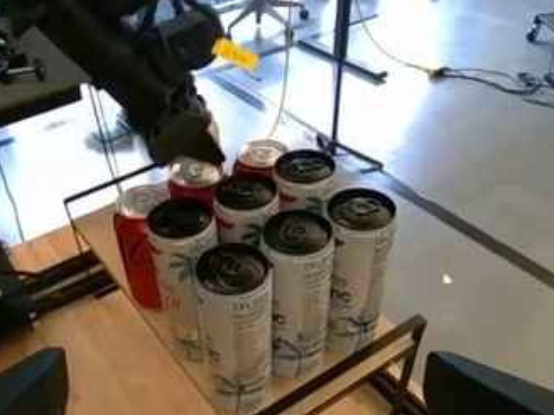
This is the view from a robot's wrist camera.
- How far does the hand have to reach forward to get level with the red can at 135,250? I need it in cm.
= 42.2
- How much lateral travel brings the tool tip in line with the red can at 135,250? I need it in cm. Use signs: + is right.
= -8.3
- Relative to the hand, does the canned beverage at 181,218 fall on the left or right?
= left
- How far in front of the end effector tip, along its axis, is the silver can at 244,199? I need it in cm.
= 36.0
